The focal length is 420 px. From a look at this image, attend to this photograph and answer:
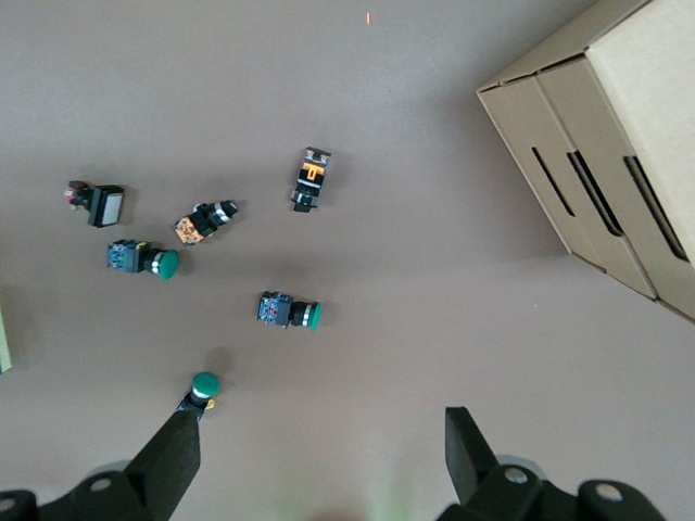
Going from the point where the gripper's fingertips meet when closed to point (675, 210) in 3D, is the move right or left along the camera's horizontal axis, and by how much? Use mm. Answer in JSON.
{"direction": "right", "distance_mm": 224}

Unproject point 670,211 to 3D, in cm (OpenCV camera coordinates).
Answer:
(21.1, -3.4, 27.4)

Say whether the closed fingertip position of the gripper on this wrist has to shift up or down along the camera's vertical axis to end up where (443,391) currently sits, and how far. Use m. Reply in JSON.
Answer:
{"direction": "down", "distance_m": 0.127}

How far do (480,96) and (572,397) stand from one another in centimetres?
44.3

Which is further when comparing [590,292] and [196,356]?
[196,356]

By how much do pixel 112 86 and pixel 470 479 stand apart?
21.91 inches

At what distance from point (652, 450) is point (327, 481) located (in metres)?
0.497

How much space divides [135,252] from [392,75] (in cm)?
37.8

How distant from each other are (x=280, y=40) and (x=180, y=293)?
0.342m

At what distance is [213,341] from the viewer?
0.586 metres

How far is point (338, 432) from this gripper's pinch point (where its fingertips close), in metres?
0.505

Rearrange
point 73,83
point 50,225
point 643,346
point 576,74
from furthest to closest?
point 643,346 → point 50,225 → point 73,83 → point 576,74

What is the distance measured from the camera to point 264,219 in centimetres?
53.4

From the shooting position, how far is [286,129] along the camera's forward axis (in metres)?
0.502

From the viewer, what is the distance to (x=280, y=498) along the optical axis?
668 mm

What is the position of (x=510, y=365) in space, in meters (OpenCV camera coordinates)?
(0.227, 0.146, 0.592)

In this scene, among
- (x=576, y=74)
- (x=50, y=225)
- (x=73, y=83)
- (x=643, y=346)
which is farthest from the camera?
(x=643, y=346)

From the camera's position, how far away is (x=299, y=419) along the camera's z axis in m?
0.623

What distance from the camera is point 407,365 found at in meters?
0.593

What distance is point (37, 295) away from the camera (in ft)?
1.866

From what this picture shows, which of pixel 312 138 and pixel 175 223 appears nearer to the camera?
pixel 312 138

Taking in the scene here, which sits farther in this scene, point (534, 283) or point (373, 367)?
point (373, 367)

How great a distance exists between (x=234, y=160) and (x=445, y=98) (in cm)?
26.3

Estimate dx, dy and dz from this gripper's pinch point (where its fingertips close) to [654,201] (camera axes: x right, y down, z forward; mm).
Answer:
(216, -101, 118)

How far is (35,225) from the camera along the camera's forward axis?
54.0 centimetres

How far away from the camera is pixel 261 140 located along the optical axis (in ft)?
1.660

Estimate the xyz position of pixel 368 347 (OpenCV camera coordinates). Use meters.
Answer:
(0.026, 0.119, 0.586)
